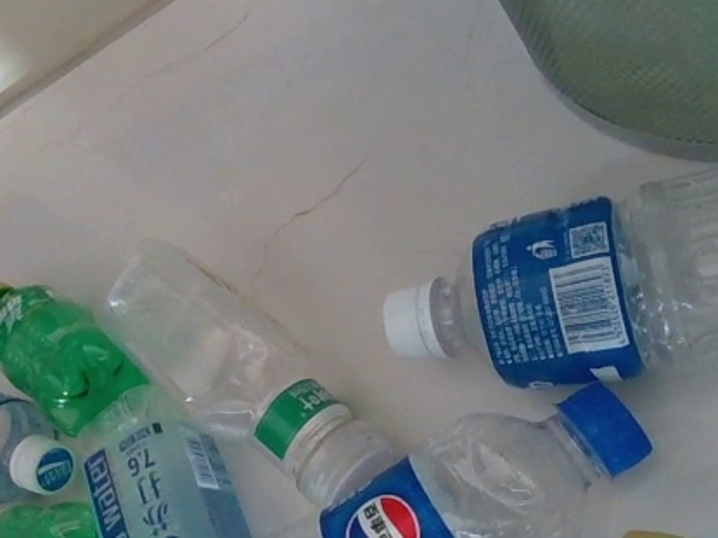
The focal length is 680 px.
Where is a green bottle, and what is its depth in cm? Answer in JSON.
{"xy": [45, 341], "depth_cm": 37.4}
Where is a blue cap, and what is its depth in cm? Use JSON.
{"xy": [594, 414], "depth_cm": 22.6}
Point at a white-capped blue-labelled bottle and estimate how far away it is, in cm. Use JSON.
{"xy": [698, 269], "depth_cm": 20.3}
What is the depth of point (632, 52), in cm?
23.0
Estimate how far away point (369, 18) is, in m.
0.390
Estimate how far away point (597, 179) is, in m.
0.285
